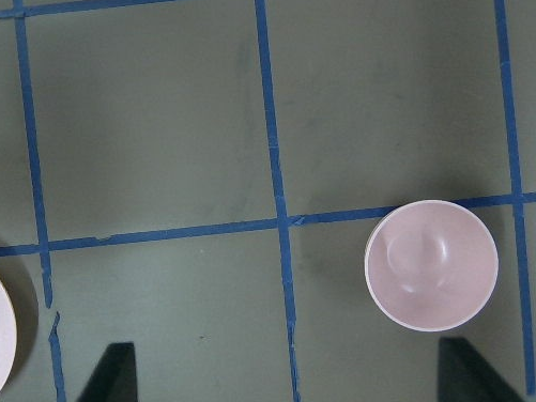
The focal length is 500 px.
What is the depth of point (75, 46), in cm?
49.6
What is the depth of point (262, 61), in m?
0.493
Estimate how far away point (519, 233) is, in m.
0.495
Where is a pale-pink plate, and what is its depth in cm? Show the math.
Location: (431, 264)
Edge pixels: (365, 265), (498, 265)
Apparent size = 498 - 365 = 133 px
Physical size ≈ 11.9 cm
Distance from the camera = focal length × physical size / apparent size = 500 × 11.9 / 133 = 44.7 cm
